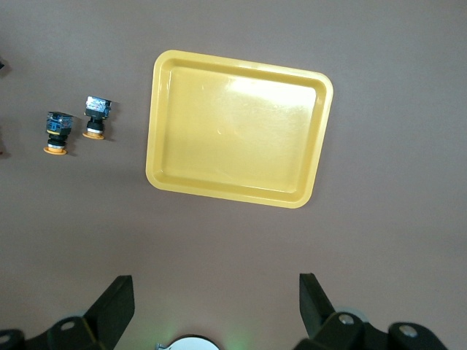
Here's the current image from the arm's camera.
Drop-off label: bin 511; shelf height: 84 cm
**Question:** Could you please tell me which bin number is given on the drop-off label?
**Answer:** Bin 511

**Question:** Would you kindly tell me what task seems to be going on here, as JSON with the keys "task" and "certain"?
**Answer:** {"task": "possibly picking up small objects and placing them in the tray", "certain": false}

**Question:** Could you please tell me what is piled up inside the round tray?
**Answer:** The tray is actually rectangular, and it looks empty.

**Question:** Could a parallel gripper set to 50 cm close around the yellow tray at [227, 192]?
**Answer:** Yes.

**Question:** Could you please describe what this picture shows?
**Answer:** A camera looks down on a plain grey surface holding a shallow rectangular tray and two small dark objects with orange rims, with black gripper parts and a partly visible white round object along the bottom edge.

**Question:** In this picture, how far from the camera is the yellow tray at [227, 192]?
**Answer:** 56.5 cm.

